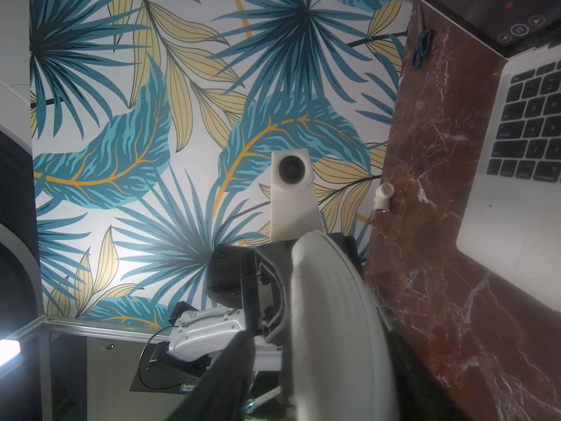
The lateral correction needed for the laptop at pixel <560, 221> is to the right.
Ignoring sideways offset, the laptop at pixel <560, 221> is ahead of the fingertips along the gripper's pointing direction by 11.0 cm.
